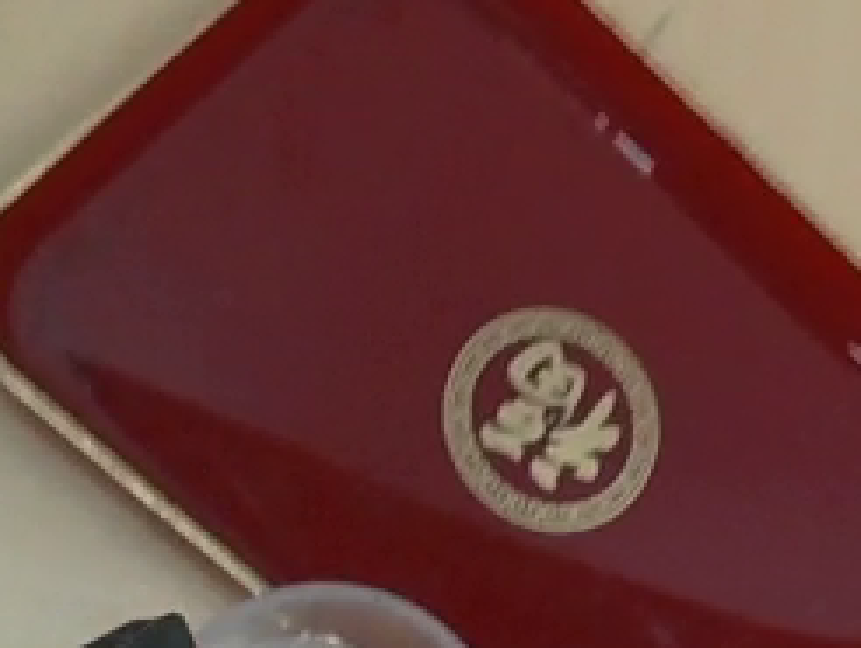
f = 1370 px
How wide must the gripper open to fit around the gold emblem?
5.5 centimeters
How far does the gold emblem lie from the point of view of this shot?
33.4 centimeters
